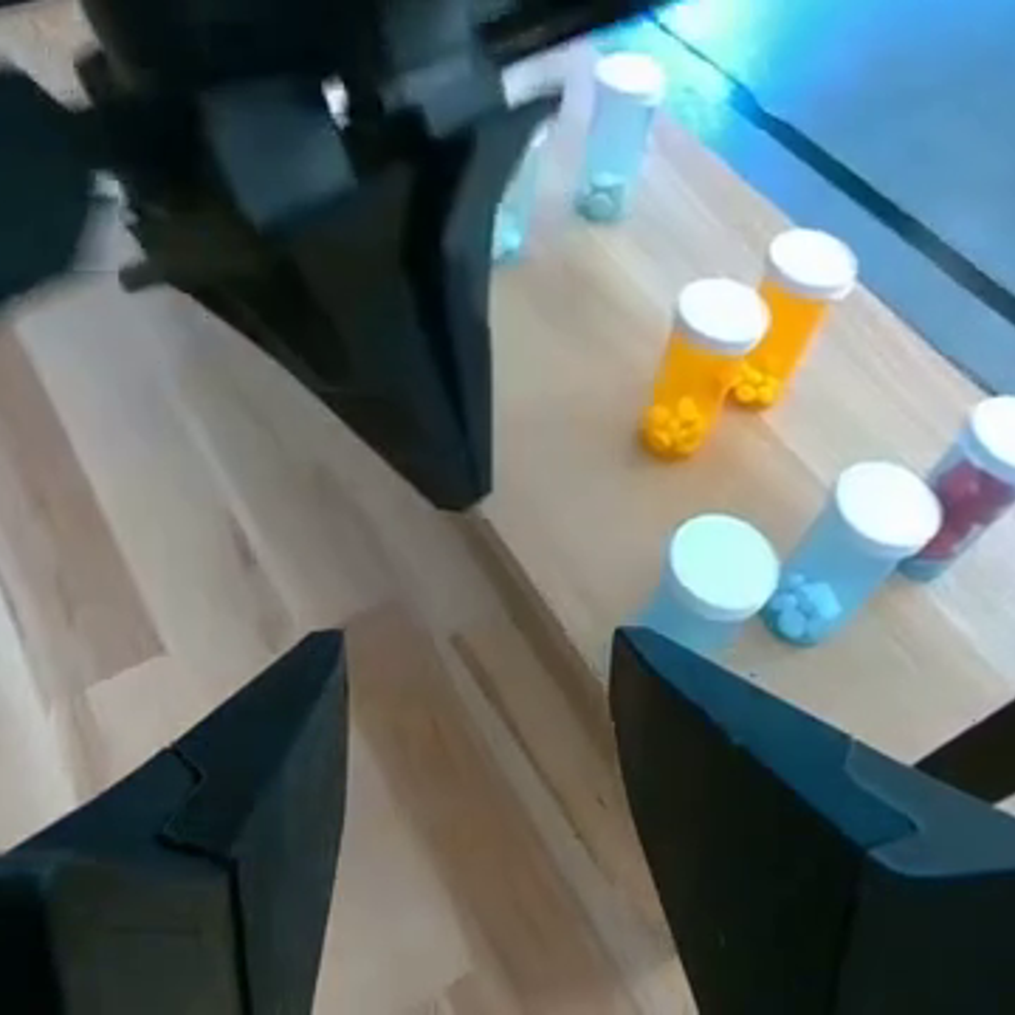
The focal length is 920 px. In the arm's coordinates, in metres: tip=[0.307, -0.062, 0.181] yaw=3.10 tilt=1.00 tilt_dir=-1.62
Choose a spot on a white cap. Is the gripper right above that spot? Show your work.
White cap: at (886, 506)
Going straight down, the gripper lands at: (434, 972)
Error right in the image ≈ 0.112 m
Error up in the image ≈ 0.090 m
Image right, in the arm's axes = (cos(yaw), sin(yaw)) = (cos(3.10), sin(3.10)) = (-0.999, 0.042)
Image up, in the arm's axes = (-sin(yaw), cos(yaw)) = (-0.042, -0.999)
Move = error right × image right + error up × image up = 0.112 × (-0.999, 0.042) + 0.090 × (-0.042, -0.999) = (-0.116, -0.085) m
Goal = tip + move = (0.307, -0.062) + (-0.116, -0.085) = (0.191, -0.147) m
Distance to move = √((-0.116)² + (-0.085)²) = 0.144 m
Lined up (within 0.02 m)? 0.144 ≥ 0.02, so no
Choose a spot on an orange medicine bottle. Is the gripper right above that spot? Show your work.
Orange medicine bottle: at (717, 325)
Going straight down, the gripper lands at: (434, 972)
Error right in the image ≈ 0.081 m
Error up in the image ≈ 0.152 m
Image right, in the arm's axes = (cos(yaw), sin(yaw)) = (cos(3.10), sin(3.10)) = (-0.999, 0.042)
Image up, in the arm's axes = (-sin(yaw), cos(yaw)) = (-0.042, -0.999)
Move = error right × image right + error up × image up = 0.081 × (-0.999, 0.042) + 0.152 × (-0.042, -0.999) = (-0.087, -0.148) m
Goal = tip + move = (0.307, -0.062) + (-0.087, -0.148) = (0.220, -0.210) m
Distance to move = √((-0.087)² + (-0.148)²) = 0.172 m
Lined up (within 0.02 m)? 0.172 ≥ 0.02, so no
